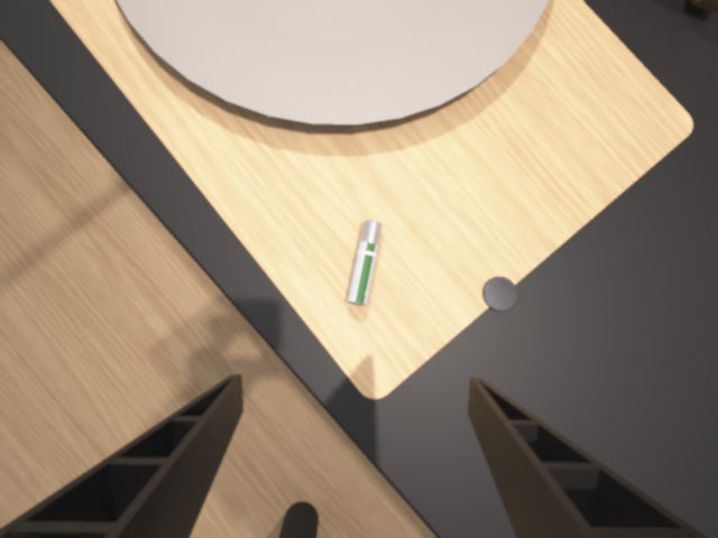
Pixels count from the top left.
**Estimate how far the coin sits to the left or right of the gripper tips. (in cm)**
Right by 7.6 cm.

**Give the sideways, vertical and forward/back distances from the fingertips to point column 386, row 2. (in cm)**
Right by 1.7 cm, up by 15.8 cm, forward by 16.0 cm.

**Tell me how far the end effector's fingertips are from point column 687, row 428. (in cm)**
20.8 cm.

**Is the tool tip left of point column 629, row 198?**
Yes.

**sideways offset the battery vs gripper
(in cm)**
Right by 0.4 cm.

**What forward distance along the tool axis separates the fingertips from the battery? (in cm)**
10.0 cm.

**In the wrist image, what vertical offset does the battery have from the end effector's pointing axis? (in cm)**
Up by 1.6 cm.

